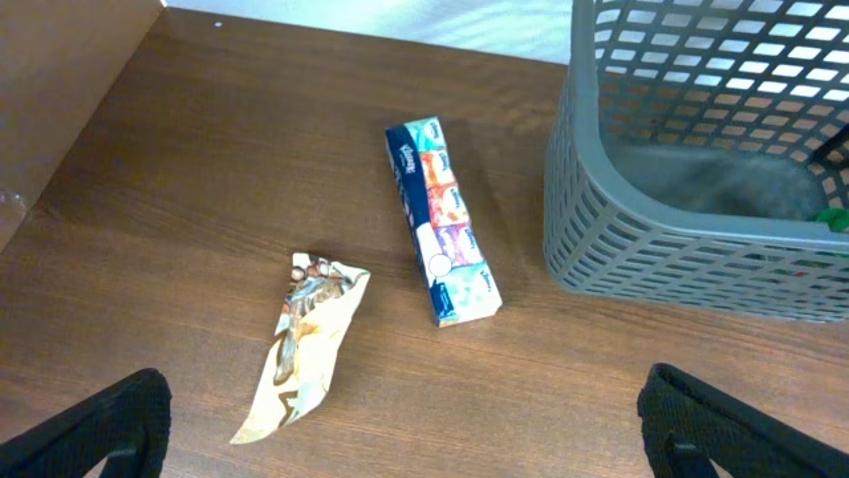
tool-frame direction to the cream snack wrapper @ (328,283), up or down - Down.
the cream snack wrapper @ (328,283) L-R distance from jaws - 11 centimetres left.
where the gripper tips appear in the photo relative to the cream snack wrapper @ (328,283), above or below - Below.
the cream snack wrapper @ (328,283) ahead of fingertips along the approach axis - 34 centimetres.
